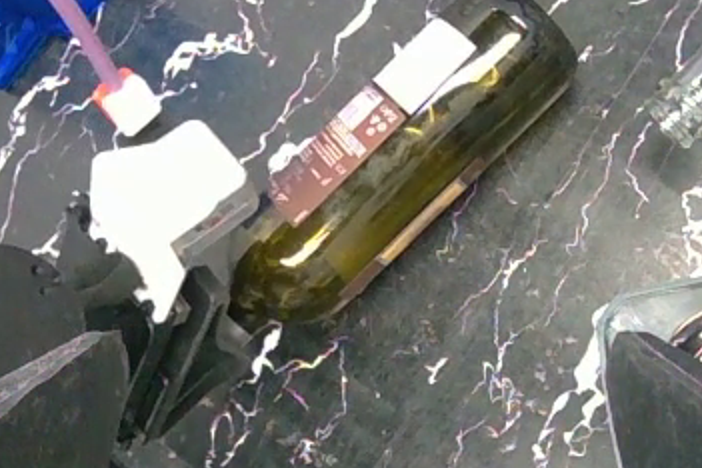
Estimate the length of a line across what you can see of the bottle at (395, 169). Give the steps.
Actual size ≈ 7.1 cm
Edge pixels: (338, 112), (438, 213)
Size in pixels = √((438 − 338)² + (213 − 112)²) = 142 px
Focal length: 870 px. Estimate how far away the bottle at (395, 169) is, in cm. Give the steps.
Depth = focal length × actual size ÷ size in pixels = 870 × 7.1 ÷ 142 = 43.5 cm
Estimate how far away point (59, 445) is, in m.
0.119
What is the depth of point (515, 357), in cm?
46.0
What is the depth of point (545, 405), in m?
0.450
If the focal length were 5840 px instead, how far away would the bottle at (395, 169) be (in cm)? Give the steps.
Depth = focal length × actual size ÷ size in pixels = 5840 × 7.1 ÷ 142 = 292.0 cm
